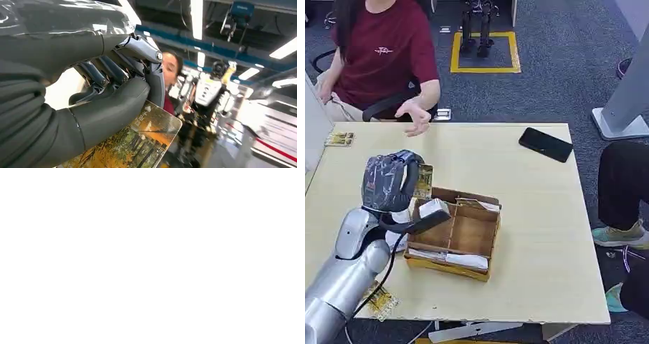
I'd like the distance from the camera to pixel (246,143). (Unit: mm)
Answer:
Roughly 2513 mm.
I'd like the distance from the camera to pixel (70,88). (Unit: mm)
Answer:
Roughly 514 mm.
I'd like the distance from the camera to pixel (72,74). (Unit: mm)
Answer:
Roughly 499 mm.
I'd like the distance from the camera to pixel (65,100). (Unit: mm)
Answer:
Roughly 516 mm.
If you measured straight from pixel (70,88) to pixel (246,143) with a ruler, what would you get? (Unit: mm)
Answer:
Roughly 2925 mm.
